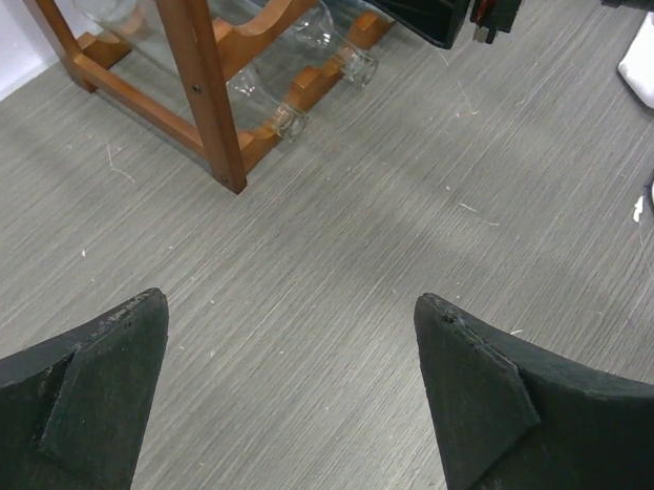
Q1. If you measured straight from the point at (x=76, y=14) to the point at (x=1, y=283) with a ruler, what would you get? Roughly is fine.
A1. The distance from the point at (x=76, y=14) to the point at (x=1, y=283) is 0.28 meters.

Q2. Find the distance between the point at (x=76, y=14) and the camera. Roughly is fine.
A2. The depth of the point at (x=76, y=14) is 0.43 meters.

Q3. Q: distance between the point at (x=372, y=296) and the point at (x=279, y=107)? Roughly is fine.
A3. Measured in 3D, the distance from the point at (x=372, y=296) to the point at (x=279, y=107) is 0.18 meters.

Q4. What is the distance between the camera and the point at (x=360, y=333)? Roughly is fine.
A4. The depth of the point at (x=360, y=333) is 0.36 meters.

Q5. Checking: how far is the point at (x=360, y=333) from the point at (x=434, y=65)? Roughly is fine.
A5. The point at (x=360, y=333) and the point at (x=434, y=65) sit about 0.30 meters from each other.

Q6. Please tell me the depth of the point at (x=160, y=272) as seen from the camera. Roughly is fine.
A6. The point at (x=160, y=272) is at a depth of 0.37 meters.

